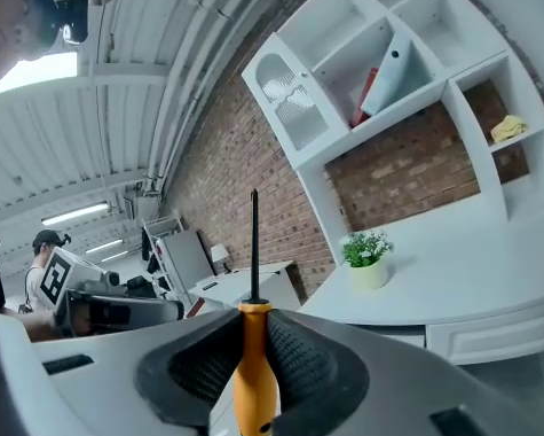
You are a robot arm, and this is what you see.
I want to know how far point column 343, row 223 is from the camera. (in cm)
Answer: about 94 centimetres
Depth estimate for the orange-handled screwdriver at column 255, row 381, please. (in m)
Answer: about 0.09 metres
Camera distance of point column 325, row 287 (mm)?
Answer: about 646 millimetres
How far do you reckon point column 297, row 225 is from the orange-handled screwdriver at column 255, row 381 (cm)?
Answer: about 120 centimetres
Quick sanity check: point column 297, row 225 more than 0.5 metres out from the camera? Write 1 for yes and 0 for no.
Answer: 1
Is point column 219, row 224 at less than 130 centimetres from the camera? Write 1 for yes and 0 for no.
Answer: 0
